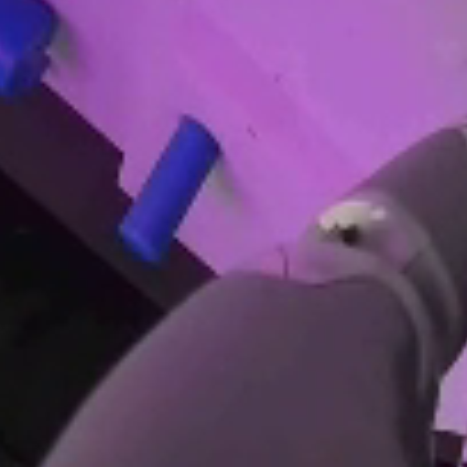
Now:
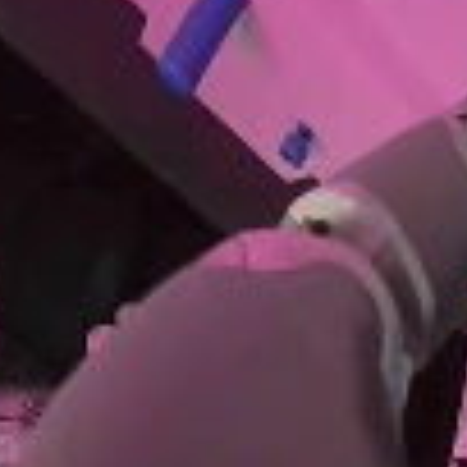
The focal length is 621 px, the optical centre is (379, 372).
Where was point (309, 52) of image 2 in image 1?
[291, 209]
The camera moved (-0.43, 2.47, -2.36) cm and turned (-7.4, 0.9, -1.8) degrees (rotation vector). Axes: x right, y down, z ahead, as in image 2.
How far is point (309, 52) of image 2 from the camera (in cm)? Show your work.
Match in image 1: (291, 209)
Lens distortion: too large to triangulate
Depth by eye ≈ 21.1 cm
